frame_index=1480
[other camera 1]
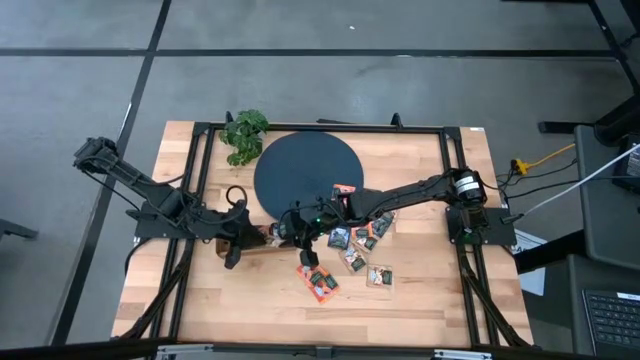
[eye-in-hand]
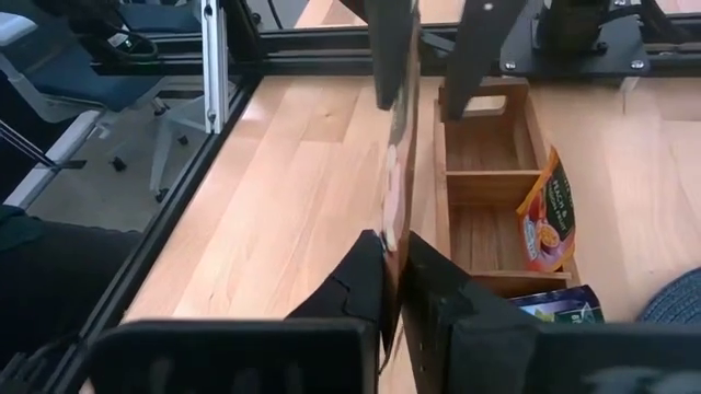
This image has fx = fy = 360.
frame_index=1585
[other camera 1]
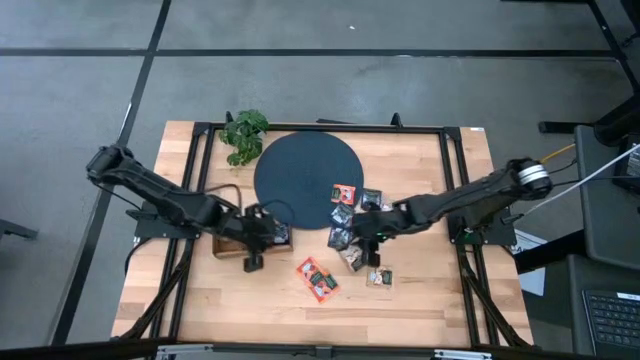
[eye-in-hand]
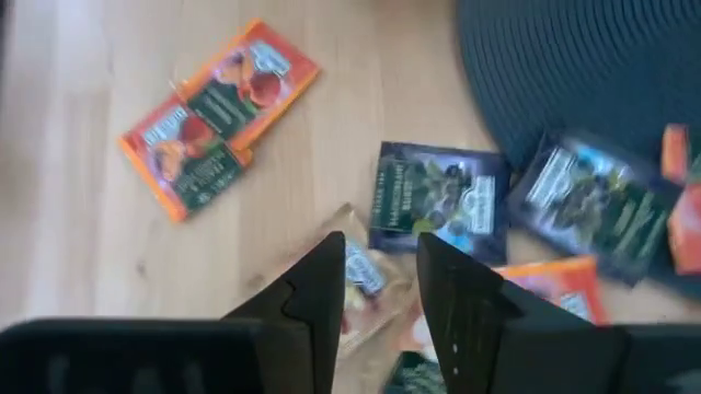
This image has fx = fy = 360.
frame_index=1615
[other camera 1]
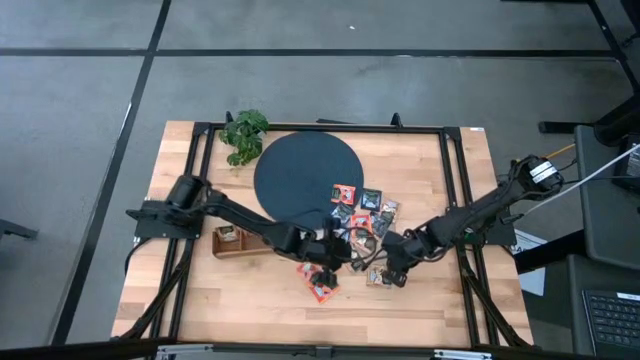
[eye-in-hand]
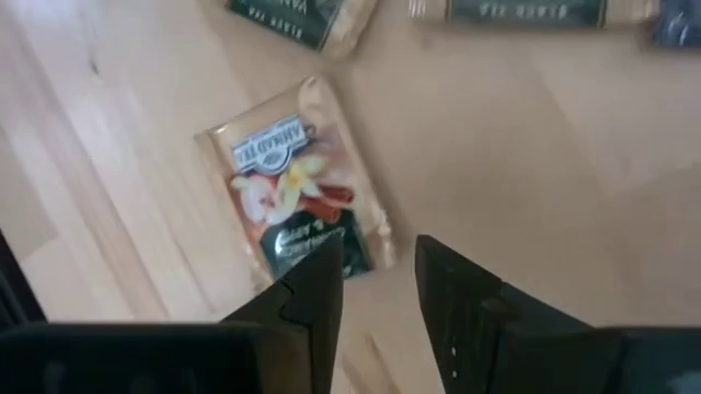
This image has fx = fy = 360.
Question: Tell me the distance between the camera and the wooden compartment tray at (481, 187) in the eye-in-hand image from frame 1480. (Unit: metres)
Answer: 0.262

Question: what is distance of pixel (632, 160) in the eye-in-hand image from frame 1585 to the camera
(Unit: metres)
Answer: 0.194

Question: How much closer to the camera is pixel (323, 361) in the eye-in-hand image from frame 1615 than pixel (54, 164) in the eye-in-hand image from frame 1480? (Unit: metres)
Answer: 1.768

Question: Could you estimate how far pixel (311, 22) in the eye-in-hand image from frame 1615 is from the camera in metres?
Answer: 0.127

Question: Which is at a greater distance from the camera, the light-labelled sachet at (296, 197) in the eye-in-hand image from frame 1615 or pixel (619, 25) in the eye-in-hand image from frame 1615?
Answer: light-labelled sachet at (296, 197) in the eye-in-hand image from frame 1615

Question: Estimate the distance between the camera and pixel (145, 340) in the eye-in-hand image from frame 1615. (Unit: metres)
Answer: 0.035

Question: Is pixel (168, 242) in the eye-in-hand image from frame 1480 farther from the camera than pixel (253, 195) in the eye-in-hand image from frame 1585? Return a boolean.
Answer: true

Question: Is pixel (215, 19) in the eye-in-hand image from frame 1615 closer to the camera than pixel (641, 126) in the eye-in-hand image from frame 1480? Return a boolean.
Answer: true

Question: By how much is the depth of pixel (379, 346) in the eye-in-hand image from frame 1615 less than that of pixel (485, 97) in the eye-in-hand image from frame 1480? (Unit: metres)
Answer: 0.182

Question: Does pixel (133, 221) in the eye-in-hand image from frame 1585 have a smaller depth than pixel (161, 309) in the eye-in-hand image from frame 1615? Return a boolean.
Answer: false

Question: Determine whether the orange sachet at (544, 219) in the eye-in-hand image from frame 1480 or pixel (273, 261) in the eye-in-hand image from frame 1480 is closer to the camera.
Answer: orange sachet at (544, 219) in the eye-in-hand image from frame 1480

